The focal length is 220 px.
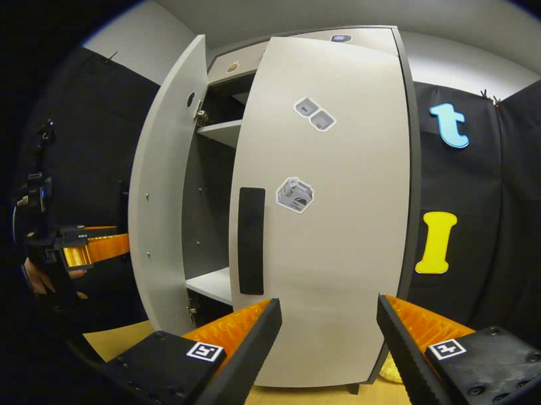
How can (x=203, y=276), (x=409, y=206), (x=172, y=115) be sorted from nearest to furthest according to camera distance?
(x=409, y=206)
(x=172, y=115)
(x=203, y=276)

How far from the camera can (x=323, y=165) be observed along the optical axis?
0.284 metres

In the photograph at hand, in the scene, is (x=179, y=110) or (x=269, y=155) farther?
(x=179, y=110)

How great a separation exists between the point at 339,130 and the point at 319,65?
16.4cm

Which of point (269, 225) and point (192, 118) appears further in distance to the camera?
point (192, 118)

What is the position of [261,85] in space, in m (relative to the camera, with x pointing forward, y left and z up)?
(0.319, 0.029, 0.230)

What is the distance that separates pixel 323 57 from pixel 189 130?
14.09 inches

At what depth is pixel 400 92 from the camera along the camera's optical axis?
248 millimetres

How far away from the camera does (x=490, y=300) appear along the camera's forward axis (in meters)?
0.456

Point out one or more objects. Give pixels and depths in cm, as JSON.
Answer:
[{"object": "white shelf", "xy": [211, 284], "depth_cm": 48.6}]

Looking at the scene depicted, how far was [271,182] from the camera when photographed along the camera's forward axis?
0.987 ft

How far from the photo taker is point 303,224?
0.287m

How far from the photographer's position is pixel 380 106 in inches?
10.21

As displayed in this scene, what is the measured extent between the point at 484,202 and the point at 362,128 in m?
0.832

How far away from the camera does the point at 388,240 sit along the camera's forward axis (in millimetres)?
247

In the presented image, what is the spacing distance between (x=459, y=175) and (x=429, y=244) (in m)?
0.368

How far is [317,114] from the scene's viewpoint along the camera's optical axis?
0.952 ft

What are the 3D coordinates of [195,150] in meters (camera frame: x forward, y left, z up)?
(0.516, 0.203, 0.149)
